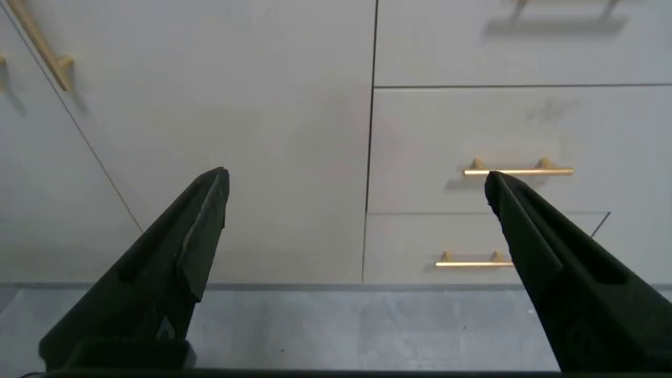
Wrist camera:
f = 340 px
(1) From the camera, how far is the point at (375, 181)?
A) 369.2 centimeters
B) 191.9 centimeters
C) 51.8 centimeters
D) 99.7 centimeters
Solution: C
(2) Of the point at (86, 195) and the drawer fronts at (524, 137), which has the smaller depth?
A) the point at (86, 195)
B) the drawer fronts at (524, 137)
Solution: B
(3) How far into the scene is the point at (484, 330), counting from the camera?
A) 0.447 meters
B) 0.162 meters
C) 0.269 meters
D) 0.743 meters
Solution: D
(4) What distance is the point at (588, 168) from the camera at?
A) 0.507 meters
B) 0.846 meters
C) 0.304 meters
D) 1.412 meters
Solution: A
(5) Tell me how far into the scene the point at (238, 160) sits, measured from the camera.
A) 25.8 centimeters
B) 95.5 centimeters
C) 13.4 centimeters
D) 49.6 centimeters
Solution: D
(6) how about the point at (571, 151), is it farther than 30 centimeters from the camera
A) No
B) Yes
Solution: B
